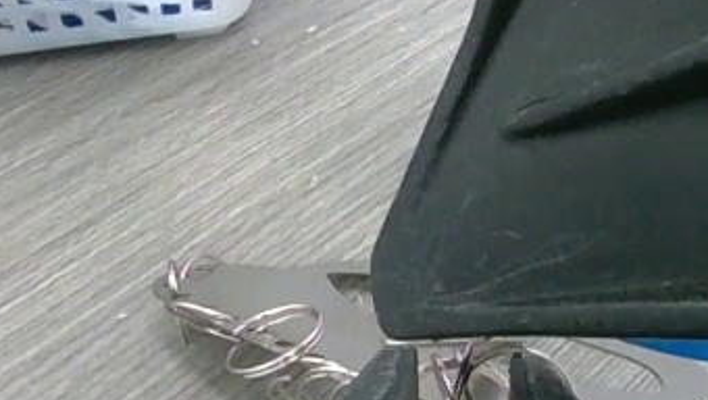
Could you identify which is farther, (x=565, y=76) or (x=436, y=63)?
(x=436, y=63)

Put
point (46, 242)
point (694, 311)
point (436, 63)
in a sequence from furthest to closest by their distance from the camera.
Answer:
point (436, 63) → point (46, 242) → point (694, 311)

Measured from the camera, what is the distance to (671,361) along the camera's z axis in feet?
0.812

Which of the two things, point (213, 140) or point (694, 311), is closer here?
point (694, 311)

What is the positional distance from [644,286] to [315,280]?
17.0cm

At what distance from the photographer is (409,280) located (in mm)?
117

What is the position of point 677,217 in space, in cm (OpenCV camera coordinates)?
(3.1, 0.2, 8.4)

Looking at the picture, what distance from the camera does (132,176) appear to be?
294 mm

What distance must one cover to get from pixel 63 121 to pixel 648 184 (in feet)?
0.837

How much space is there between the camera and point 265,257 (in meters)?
0.273

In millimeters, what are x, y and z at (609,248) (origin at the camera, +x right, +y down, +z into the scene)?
(26, 5, 91)

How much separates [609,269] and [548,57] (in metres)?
0.024

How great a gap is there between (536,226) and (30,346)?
7.50 inches

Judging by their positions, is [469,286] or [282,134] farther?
[282,134]

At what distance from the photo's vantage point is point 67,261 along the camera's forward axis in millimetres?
272

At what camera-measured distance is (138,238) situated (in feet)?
0.912

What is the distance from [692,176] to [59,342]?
208mm

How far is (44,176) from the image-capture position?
0.963 feet

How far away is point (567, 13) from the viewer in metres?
0.095

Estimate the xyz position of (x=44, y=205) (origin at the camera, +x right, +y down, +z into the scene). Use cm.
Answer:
(-9.2, 0.2, 28.6)

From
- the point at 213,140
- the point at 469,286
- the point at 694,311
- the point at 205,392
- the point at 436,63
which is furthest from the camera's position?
the point at 436,63

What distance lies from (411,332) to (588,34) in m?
0.045

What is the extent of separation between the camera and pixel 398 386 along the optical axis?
12.2 centimetres
